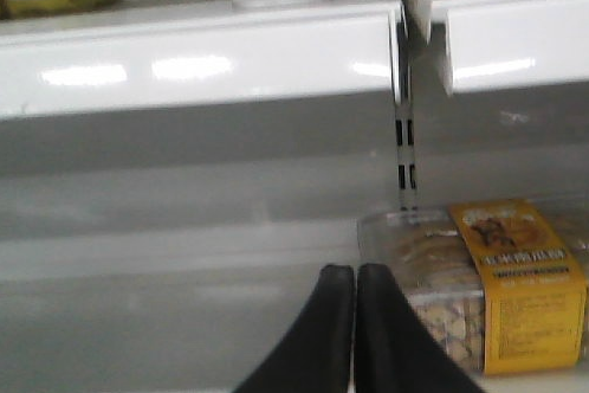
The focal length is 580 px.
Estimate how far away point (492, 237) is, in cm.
48.0
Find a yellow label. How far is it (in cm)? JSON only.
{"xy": [531, 277], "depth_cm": 42.1}
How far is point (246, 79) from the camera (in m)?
0.240
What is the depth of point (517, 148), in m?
0.604
